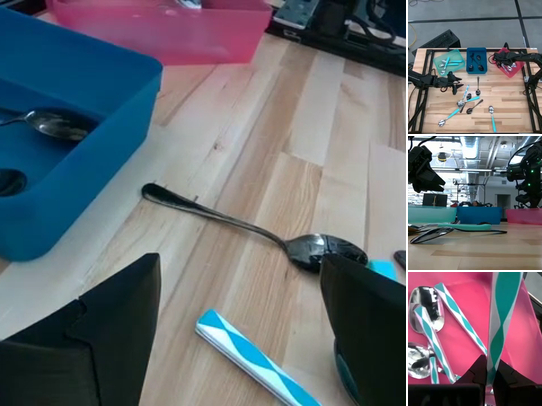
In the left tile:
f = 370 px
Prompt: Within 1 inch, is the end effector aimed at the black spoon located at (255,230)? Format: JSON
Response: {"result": false}

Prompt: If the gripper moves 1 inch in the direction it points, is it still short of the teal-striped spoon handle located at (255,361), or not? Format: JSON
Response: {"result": true}

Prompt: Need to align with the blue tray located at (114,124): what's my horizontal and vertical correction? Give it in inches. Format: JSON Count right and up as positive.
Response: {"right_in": -2.8, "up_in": 0.9}

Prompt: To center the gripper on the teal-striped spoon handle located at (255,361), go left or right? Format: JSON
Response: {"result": "right"}

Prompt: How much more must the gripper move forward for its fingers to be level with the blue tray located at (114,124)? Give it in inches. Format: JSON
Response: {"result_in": 5.8}

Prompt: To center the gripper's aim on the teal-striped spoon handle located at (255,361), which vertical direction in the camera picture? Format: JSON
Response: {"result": "down"}

